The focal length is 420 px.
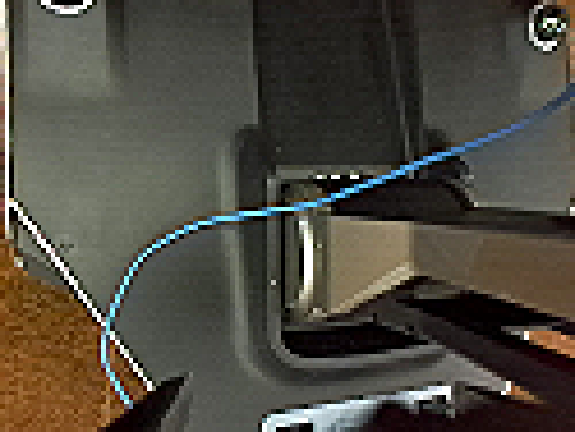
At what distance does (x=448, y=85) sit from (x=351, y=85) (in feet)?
0.364

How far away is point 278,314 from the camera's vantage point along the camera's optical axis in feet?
1.216

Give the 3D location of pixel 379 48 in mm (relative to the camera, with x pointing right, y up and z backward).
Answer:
(108, 200, -508)

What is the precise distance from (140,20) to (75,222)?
200 mm

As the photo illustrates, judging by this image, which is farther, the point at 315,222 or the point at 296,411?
the point at 296,411

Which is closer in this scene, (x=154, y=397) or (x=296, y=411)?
(x=154, y=397)

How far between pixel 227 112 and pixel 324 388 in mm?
287

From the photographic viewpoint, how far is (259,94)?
0.450 metres

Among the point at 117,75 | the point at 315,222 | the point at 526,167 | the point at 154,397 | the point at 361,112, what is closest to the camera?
the point at 154,397

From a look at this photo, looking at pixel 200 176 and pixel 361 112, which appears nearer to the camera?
pixel 200 176

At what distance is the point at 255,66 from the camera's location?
41.7 centimetres

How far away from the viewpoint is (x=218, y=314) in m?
0.385

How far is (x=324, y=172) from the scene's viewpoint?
463 mm

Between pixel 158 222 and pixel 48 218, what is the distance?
0.095m

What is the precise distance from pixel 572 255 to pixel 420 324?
10.5cm

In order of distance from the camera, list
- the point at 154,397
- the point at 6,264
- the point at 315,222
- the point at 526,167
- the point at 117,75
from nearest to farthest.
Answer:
the point at 154,397 → the point at 315,222 → the point at 117,75 → the point at 526,167 → the point at 6,264

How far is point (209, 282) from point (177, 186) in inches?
3.74

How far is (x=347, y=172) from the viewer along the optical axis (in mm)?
472

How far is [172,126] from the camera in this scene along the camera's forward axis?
0.388m

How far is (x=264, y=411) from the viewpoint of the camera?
40.0 centimetres

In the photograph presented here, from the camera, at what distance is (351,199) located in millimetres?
352

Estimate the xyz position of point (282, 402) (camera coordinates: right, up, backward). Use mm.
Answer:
(-5, -180, -404)

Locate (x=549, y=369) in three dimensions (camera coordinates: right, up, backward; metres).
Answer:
(0.114, -0.068, -0.193)
